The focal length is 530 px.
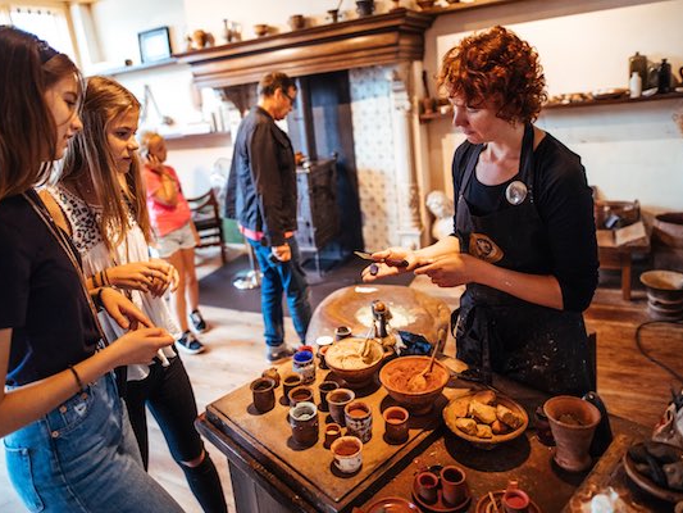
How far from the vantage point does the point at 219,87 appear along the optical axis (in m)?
5.91

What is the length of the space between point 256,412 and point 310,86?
186 inches

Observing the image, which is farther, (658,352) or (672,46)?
(672,46)

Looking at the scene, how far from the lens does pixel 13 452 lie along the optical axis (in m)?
1.18

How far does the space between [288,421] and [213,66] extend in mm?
5088

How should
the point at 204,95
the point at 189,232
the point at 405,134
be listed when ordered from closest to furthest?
the point at 189,232 → the point at 405,134 → the point at 204,95

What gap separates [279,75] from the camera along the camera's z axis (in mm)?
3294

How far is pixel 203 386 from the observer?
141 inches

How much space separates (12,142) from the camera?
1039mm

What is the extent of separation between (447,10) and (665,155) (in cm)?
227

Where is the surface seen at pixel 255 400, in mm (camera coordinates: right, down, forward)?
(-255, 428, 1589)

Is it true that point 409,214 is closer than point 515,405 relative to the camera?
No

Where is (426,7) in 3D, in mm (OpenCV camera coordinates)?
(776, -2284, 4881)

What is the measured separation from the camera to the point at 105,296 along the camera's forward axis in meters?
1.50

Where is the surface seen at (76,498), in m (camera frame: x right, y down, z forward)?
(-0.59, 0.54, 1.20)

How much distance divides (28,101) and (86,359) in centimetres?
56

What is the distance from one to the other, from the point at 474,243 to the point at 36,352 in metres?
1.23

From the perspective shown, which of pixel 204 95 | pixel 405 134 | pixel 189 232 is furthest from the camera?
pixel 204 95

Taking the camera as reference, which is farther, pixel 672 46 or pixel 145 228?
pixel 672 46

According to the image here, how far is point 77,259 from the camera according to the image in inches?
52.3

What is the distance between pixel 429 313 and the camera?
2806mm

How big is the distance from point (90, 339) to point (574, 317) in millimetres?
1347

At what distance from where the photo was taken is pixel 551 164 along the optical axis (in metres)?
1.45
